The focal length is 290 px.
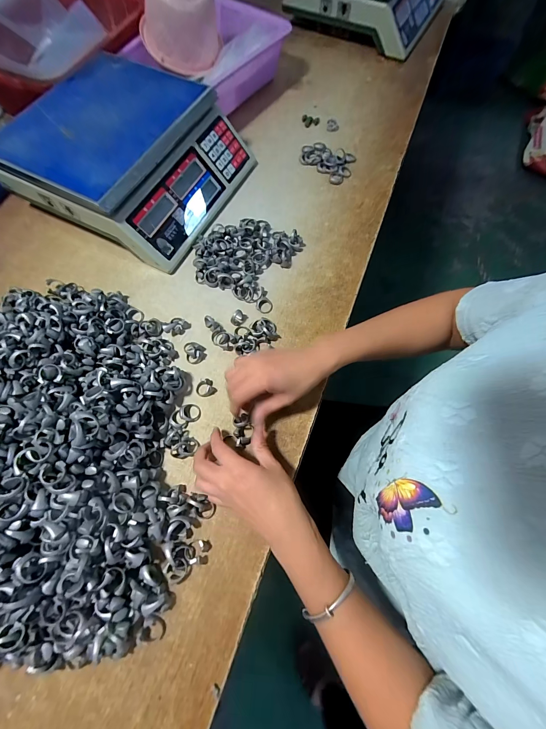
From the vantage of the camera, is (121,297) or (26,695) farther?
(121,297)

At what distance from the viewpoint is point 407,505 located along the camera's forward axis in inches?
8.30

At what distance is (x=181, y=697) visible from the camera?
283 mm

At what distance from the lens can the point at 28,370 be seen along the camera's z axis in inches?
13.06

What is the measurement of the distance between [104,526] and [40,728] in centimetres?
18.5

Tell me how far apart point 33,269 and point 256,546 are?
20.29 inches

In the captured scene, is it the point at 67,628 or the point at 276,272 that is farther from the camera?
the point at 276,272

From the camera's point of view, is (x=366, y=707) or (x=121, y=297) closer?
(x=366, y=707)

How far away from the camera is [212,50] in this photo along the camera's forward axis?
1.795ft

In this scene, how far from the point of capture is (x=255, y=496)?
0.942 ft

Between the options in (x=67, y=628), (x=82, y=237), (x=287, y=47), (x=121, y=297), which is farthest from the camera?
(x=287, y=47)

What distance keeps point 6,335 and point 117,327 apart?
11.2 centimetres

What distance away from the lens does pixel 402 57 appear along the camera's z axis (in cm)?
68.6

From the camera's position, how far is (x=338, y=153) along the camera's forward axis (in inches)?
21.52

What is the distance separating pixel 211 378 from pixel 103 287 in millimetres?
228

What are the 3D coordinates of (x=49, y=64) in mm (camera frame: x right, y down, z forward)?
(-354, -473, 465)

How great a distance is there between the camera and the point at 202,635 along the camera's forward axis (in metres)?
0.301

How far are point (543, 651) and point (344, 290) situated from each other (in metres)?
0.398

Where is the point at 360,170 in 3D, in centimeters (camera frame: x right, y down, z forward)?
(16.3, -35.9, 54.6)

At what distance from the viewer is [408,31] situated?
671 millimetres

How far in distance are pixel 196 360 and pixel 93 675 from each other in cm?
33.9

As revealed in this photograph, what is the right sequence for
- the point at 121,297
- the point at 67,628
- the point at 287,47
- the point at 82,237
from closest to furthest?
the point at 67,628, the point at 121,297, the point at 82,237, the point at 287,47

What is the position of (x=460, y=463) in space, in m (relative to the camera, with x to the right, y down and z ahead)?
(0.131, 0.069, 0.205)
